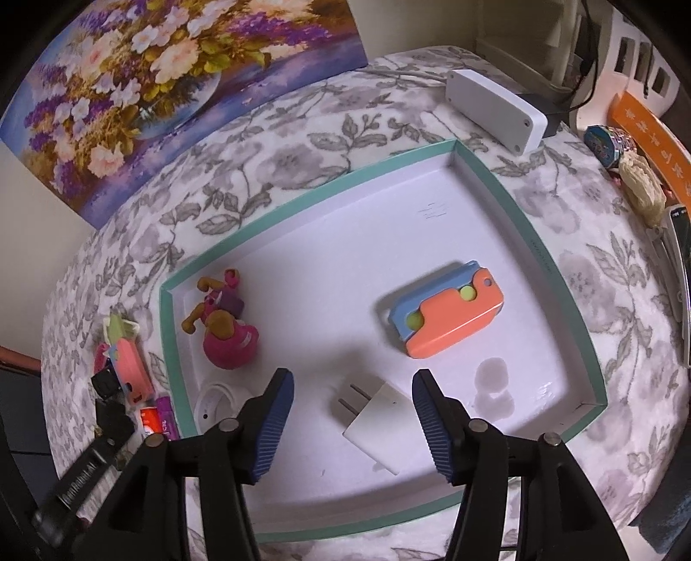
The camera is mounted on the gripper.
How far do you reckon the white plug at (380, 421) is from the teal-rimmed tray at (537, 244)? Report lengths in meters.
0.154

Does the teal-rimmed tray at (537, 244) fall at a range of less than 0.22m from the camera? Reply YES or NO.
YES

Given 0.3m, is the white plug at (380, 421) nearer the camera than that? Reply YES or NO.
YES

